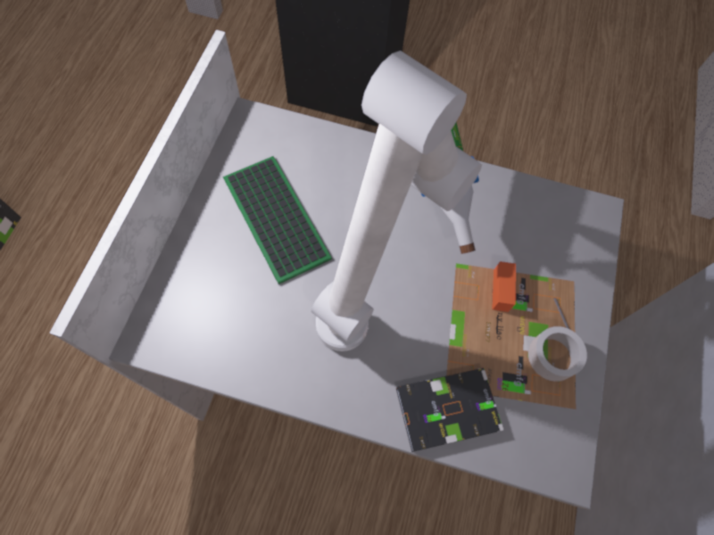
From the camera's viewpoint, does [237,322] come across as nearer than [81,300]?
No

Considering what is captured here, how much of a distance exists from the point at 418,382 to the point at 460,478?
935 millimetres

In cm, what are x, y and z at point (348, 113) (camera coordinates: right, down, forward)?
(-3.7, -67.9, 236.9)

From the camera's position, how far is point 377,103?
608mm

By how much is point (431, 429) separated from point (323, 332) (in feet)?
0.925

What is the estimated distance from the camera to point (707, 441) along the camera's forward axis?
1239mm

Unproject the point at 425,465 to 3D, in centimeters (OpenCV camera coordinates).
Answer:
(23.4, 67.9, 183.7)

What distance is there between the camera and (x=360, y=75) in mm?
2138

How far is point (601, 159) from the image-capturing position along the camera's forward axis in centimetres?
237.3

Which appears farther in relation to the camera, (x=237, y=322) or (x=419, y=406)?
(x=237, y=322)

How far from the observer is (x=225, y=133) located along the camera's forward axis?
1310 millimetres

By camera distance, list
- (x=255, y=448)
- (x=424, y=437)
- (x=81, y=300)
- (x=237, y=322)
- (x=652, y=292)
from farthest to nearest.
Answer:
1. (x=652, y=292)
2. (x=255, y=448)
3. (x=237, y=322)
4. (x=424, y=437)
5. (x=81, y=300)

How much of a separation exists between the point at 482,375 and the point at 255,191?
640mm

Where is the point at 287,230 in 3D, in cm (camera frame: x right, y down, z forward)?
(-15.4, -8.2, 119.5)

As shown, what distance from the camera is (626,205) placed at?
2282 mm

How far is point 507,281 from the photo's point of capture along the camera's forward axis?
1.128m

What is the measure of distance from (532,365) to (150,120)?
1.981 m

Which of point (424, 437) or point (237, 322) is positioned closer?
point (424, 437)

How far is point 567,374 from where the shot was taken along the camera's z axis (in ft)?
3.459

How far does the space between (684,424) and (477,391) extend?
2.174 ft

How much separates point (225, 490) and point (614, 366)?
4.510 feet

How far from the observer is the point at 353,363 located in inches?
43.15

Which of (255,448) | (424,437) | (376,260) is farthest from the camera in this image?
(255,448)
